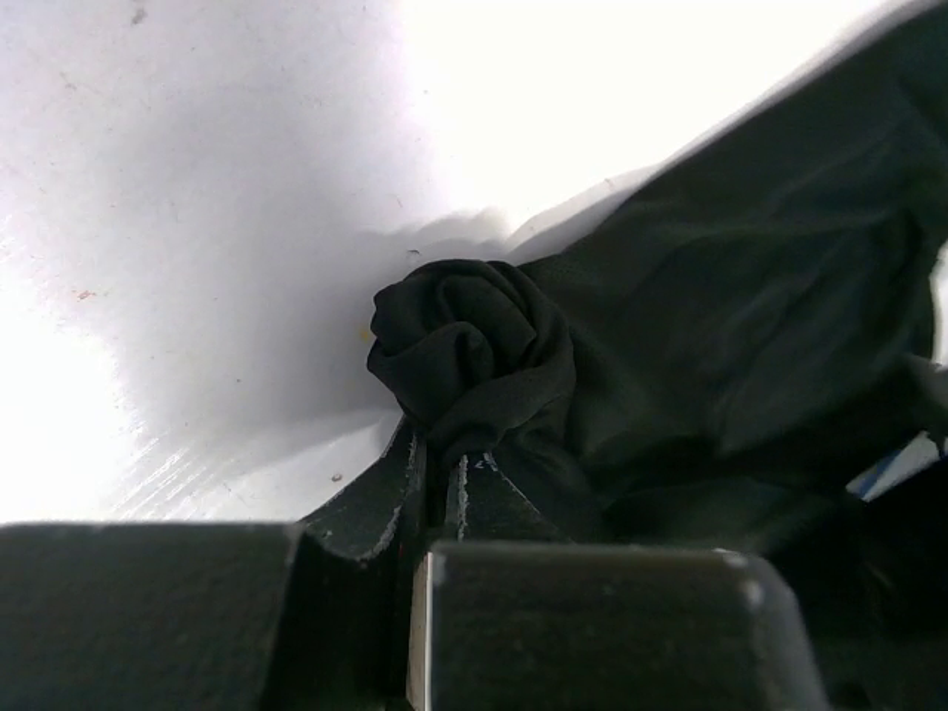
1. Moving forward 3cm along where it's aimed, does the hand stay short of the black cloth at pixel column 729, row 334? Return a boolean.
True
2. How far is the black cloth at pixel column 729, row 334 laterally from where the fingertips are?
Right 3.5in.
